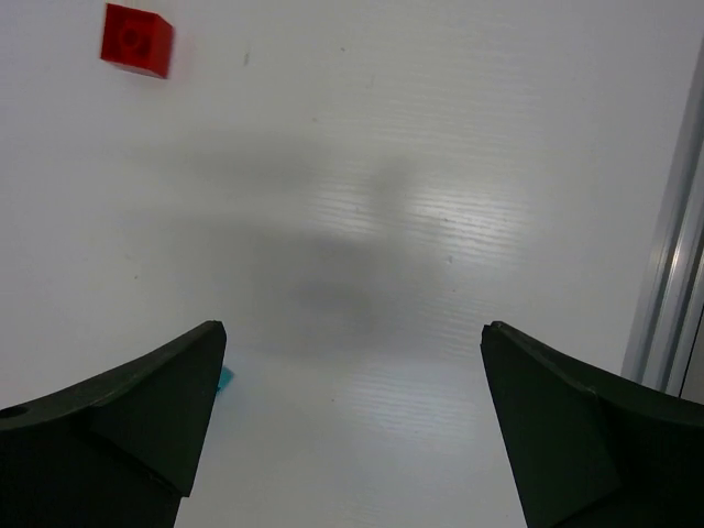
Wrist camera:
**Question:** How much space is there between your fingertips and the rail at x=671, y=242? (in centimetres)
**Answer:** That's about 23.7 cm.

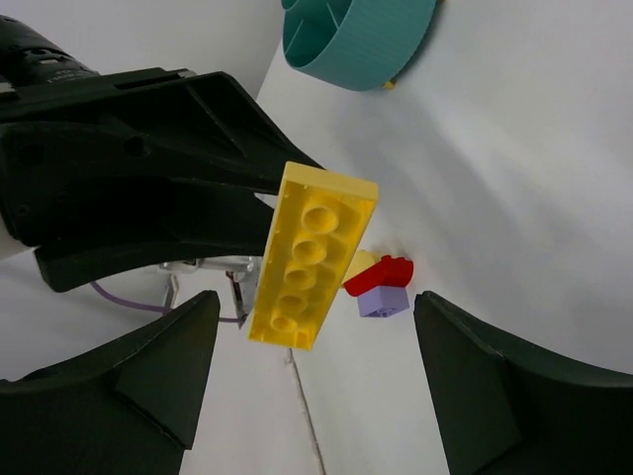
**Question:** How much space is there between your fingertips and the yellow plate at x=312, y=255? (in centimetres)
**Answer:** That's about 1.7 cm.

